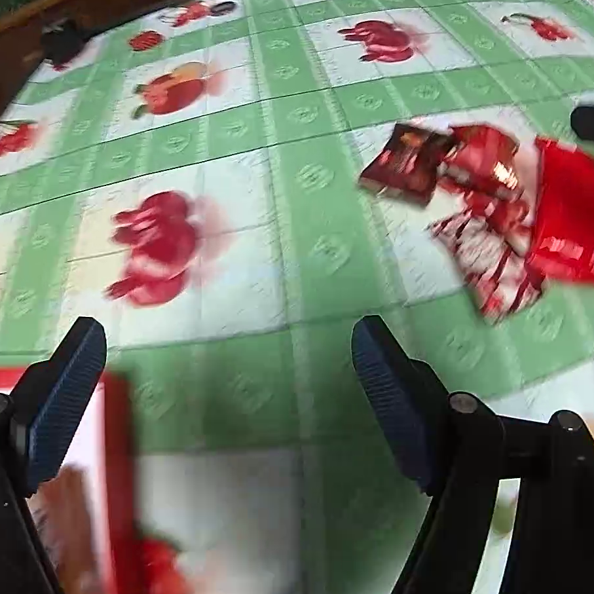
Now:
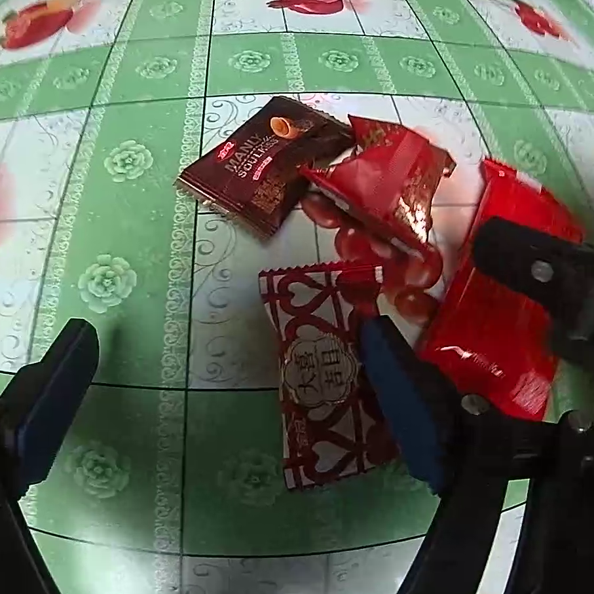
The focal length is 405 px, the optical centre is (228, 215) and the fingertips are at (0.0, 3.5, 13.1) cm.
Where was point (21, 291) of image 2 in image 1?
[263, 273]
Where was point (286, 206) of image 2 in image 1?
[430, 186]
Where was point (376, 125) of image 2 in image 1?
[468, 127]
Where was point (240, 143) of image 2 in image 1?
[392, 152]
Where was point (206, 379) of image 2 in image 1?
[416, 294]
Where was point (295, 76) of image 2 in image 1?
[402, 107]
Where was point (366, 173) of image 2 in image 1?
[474, 154]
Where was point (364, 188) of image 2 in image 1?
[476, 163]
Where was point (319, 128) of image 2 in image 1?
[433, 137]
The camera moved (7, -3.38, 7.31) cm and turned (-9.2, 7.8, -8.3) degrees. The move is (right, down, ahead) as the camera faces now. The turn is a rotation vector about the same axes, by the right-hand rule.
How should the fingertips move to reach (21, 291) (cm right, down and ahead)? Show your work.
Match in image 1: (263, 273)
Lens distortion: too large to triangulate
Depth ≈ 14.5 cm
Right of the camera ≈ -8.3 cm
Down from the camera ≈ 3.1 cm
Offset = (right, down, depth) − fingertips = (-8.3, 3.1, 14.5) − (0.0, 3.5, 13.1) = (-8.3, -0.4, 1.4) cm
Is that point where the fingertips would close? no
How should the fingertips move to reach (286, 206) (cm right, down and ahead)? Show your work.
Match in image 1: (430, 186)
Lens distortion: too large to triangulate
Depth ≈ 14.7 cm
Right of the camera = (x − centre x) × depth / focal length = (286 − 228) × 14.7 / 405 = 2.1 cm
Down from the camera = (y − centre y) × depth / focal length = (206 − 215) × 14.7 / 405 = -0.3 cm
Offset = (right, down, depth) − fingertips = (2.1, -0.3, 14.7) − (0.0, 3.5, 13.1) = (2.1, -3.8, 1.6) cm
Is that point where the fingertips would close? no
